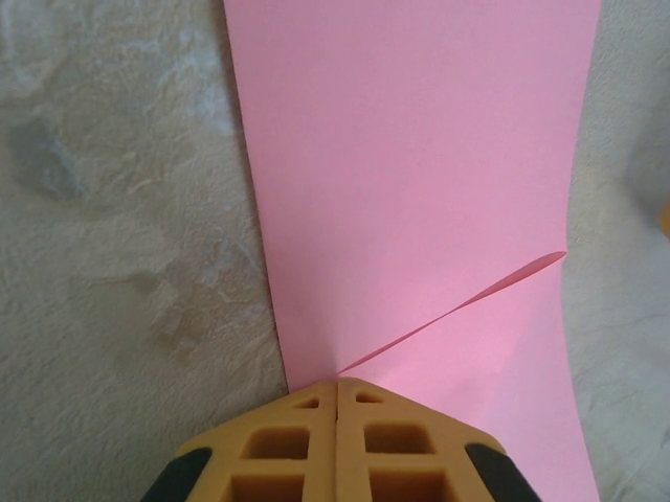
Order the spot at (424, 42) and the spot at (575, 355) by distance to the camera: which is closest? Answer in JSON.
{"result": "spot at (424, 42)"}
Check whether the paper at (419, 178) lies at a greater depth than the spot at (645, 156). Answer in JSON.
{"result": false}
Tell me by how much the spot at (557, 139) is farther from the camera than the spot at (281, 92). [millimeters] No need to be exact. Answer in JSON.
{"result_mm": 45}
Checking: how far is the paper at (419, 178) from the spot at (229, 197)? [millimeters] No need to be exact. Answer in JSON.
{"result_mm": 43}
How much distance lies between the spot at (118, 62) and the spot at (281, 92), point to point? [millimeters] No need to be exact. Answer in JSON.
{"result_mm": 24}
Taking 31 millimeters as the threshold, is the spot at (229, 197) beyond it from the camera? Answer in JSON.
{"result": true}
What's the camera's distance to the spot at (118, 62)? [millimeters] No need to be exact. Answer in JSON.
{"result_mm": 55}
